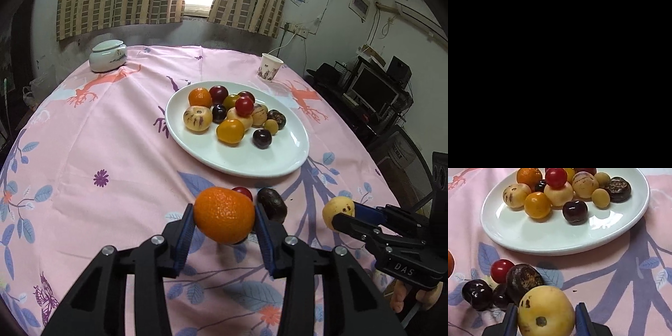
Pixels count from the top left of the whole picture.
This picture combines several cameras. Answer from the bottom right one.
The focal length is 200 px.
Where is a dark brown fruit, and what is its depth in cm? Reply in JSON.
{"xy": [524, 280], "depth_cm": 19.1}
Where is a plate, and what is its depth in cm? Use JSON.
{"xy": [550, 238], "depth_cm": 25.8}
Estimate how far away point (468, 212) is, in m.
0.37
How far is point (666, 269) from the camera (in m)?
0.19
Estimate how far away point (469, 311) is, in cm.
22.1
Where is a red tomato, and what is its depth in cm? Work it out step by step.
Location: (502, 270)
Edge pixels: (494, 281), (506, 259)
Size in pixels = sqrt((506 - 494)^2 + (281 - 259)^2) = 25 px
Real size: about 2.8 cm
Distance = focal length * real size / size in pixels = 200 * 2.8 / 25 = 22.4 cm
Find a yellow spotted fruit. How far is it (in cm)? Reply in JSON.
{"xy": [545, 320], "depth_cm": 10.4}
